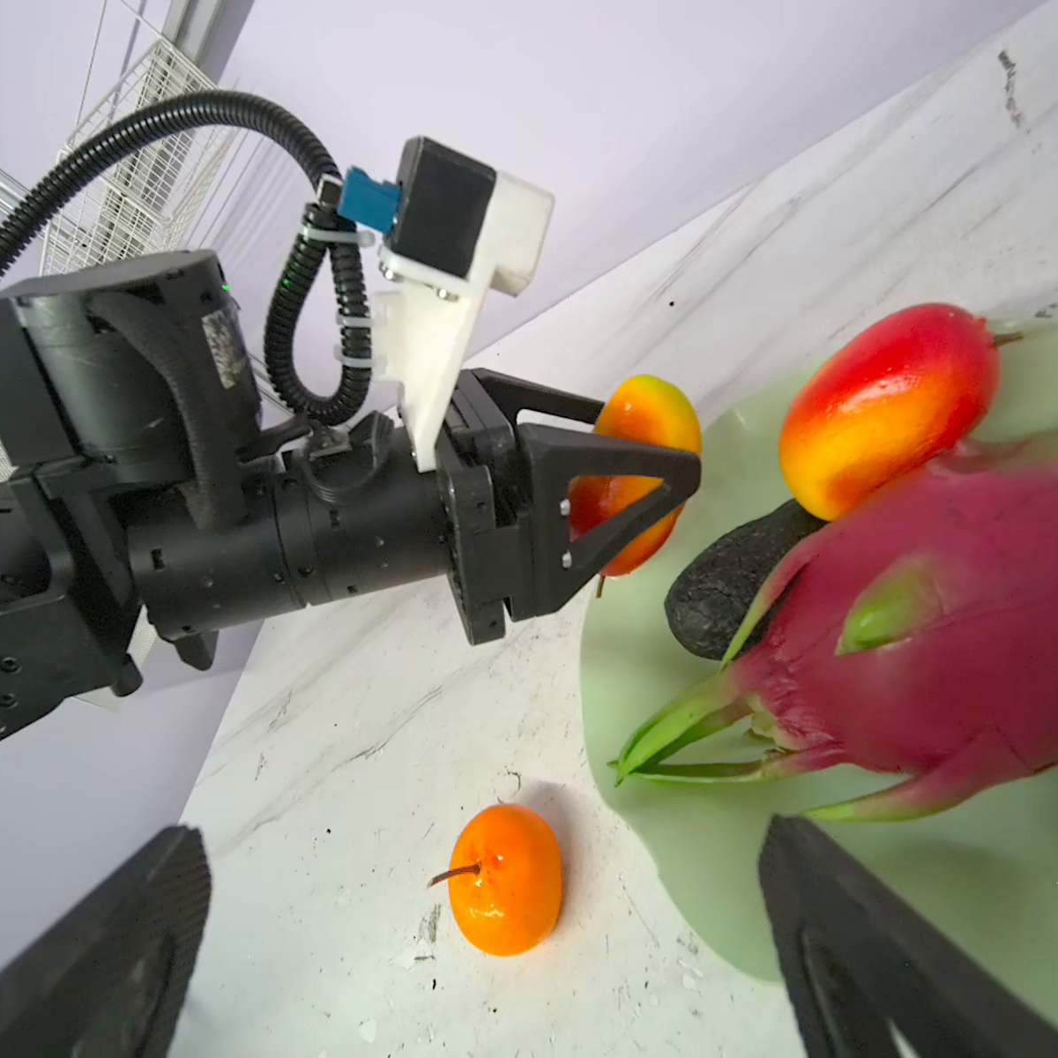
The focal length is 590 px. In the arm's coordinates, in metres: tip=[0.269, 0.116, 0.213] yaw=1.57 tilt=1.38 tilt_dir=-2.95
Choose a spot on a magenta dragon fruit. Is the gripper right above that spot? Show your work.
Magenta dragon fruit: at (972, 633)
Going straight down, the gripper lands at: (921, 1023)
Offset right in the picture ≈ 0.074 m
Offset up in the picture ≈ 0.063 m
Picture right, in the arm's axes = (cos(yaw), sin(yaw)) = (cos(1.57), sin(1.57)) = (0.001, 1.000)
Picture up, in the arm's axes = (-sin(yaw), cos(yaw)) = (-1.000, 0.001)
Move = offset right * picture right + offset up * picture up = 0.074 * (0.001, 1.000) + 0.063 * (-1.000, 0.001) = (-0.063, 0.074) m
Target = tip + move = (0.269, 0.116) + (-0.063, 0.074) = (0.206, 0.190) m
Distance to move = sqrt((-0.063)^2 + 0.074^2) = 0.097 m
Lined up (within 0.02 m)? 0.097 >= 0.02, so no
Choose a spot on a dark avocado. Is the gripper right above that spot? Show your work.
Dark avocado: at (708, 600)
Going straight down, the gripper lands at: (921, 1023)
Offset right in the picture ≈ 0.002 m
Offset up in the picture ≈ 0.129 m
Picture right, in the arm's axes = (cos(yaw), sin(yaw)) = (cos(1.57), sin(1.57)) = (0.001, 1.000)
Picture up, in the arm's axes = (-sin(yaw), cos(yaw)) = (-1.000, 0.001)
Move = offset right * picture right + offset up * picture up = 0.002 * (0.001, 1.000) + 0.129 * (-1.000, 0.001) = (-0.129, 0.002) m
Target = tip + move = (0.269, 0.116) + (-0.129, 0.002) = (0.140, 0.118) m
Distance to move = sqrt((-0.129)^2 + 0.002^2) = 0.129 m
Lined up (within 0.02 m)? 0.129 >= 0.02, so no
